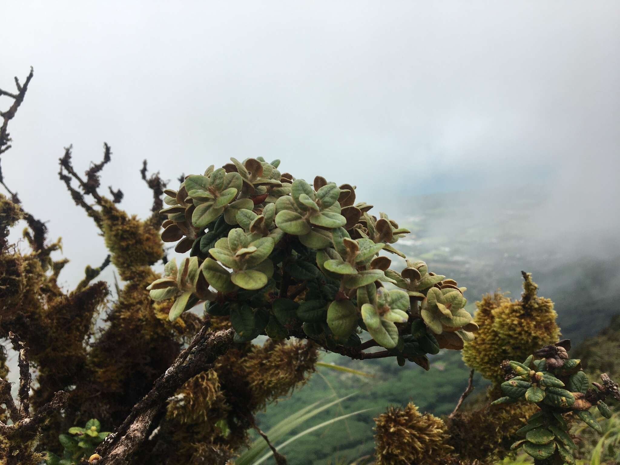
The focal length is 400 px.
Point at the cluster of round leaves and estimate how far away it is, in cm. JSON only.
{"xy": [302, 262], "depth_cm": 45.2}
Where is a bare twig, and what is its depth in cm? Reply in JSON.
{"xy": [22, 374], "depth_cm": 51.6}
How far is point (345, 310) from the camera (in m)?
0.411
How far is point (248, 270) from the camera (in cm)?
41.5
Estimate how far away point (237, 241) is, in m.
0.419
